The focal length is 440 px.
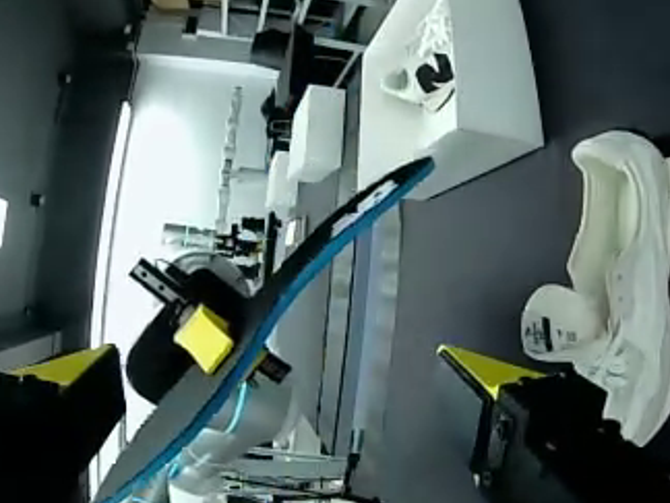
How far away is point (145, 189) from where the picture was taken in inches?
175.39

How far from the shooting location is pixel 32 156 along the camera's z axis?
3672mm

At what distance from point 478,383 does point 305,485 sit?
7.756 feet

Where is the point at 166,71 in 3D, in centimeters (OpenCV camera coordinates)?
(-196.8, -210.5, 452.6)

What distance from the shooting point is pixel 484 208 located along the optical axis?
0.650 meters

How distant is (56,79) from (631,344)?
5.230 meters

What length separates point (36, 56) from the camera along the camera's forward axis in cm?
324.6

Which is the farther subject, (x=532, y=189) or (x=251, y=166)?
(x=251, y=166)

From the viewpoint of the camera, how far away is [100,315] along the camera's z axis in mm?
4259

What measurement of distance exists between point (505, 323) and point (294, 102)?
3.202 m

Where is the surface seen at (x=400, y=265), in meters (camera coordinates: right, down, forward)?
(0.145, 0.034, 0.963)

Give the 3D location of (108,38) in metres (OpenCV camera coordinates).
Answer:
(-2.695, -2.528, 4.245)

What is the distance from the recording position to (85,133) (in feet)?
13.794

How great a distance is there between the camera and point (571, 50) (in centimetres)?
44.3

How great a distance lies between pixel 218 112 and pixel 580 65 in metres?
4.680

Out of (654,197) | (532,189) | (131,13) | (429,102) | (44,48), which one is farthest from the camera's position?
(131,13)

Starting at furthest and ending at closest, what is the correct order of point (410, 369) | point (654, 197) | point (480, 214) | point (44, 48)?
point (44, 48) → point (410, 369) → point (480, 214) → point (654, 197)

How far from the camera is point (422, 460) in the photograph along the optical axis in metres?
0.744

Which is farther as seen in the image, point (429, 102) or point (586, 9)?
point (429, 102)

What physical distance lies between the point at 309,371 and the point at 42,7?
13.625 ft

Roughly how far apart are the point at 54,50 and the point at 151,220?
2230 millimetres

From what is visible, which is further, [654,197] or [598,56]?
[598,56]

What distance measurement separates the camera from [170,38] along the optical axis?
4452 millimetres
